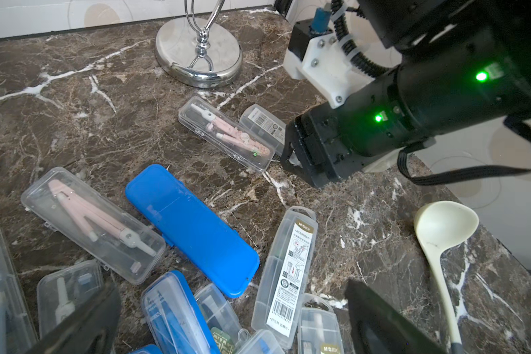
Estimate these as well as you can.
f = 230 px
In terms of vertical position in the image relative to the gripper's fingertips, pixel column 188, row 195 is further up.
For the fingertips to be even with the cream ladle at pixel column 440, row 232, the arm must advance 7.1 in.
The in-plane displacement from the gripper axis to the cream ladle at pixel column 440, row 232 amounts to 11.4 in to the right and 5.1 in down.
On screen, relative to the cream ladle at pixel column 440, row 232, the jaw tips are lower.
